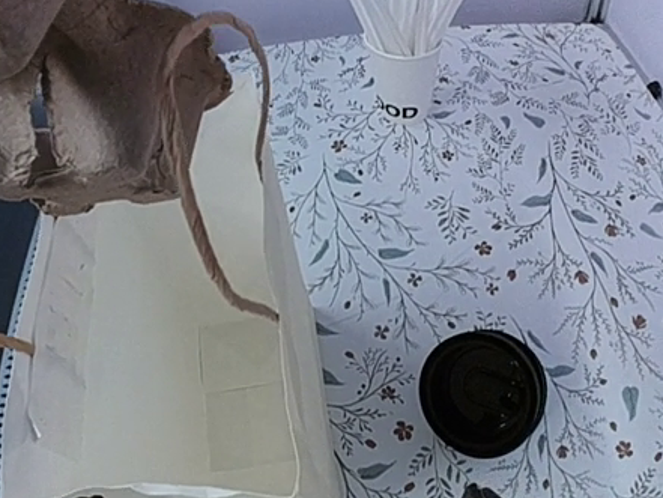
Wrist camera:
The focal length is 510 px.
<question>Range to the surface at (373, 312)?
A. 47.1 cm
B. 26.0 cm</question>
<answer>A. 47.1 cm</answer>
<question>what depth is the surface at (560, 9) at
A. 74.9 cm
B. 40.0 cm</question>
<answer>A. 74.9 cm</answer>
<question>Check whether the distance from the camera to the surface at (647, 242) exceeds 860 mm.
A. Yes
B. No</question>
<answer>B. No</answer>
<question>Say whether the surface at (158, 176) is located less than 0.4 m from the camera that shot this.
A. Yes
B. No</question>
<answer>A. Yes</answer>
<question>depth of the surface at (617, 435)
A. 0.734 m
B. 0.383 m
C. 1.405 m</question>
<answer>B. 0.383 m</answer>
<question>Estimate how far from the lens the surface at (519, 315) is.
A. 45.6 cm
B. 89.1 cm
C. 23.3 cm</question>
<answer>A. 45.6 cm</answer>
